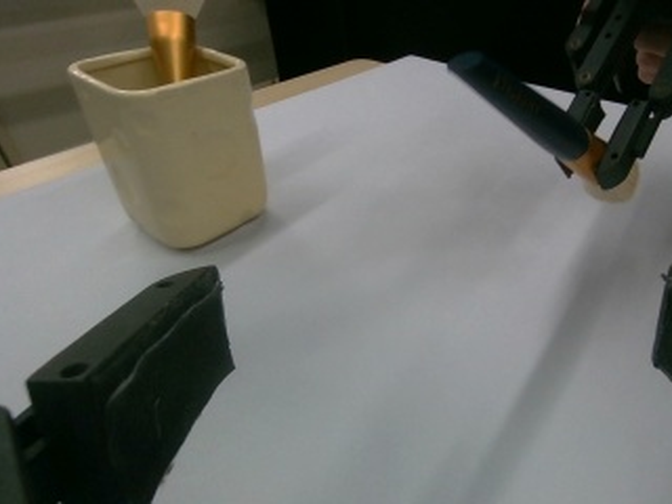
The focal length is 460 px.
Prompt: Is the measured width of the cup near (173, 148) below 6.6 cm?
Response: no

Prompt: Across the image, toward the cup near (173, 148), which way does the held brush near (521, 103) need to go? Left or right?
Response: left

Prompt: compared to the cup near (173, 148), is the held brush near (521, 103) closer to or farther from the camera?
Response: closer

